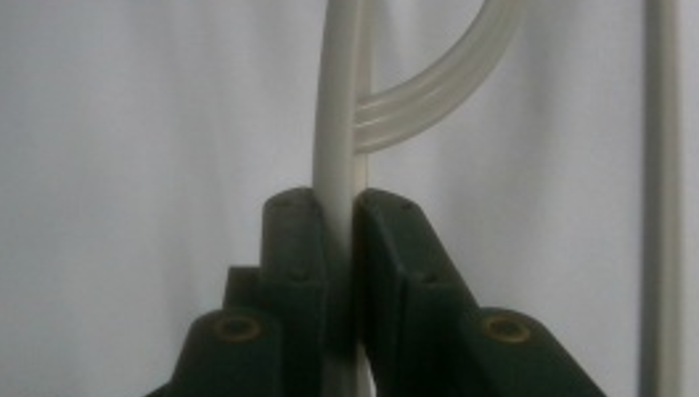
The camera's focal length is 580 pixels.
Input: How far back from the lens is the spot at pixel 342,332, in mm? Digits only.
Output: 87
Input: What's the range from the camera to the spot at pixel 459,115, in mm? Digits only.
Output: 199
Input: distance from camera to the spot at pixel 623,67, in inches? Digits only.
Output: 8.3
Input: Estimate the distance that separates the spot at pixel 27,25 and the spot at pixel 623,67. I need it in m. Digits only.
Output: 0.201
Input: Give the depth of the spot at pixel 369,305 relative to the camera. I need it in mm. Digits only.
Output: 86
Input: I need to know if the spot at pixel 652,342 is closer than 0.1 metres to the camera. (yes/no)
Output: no
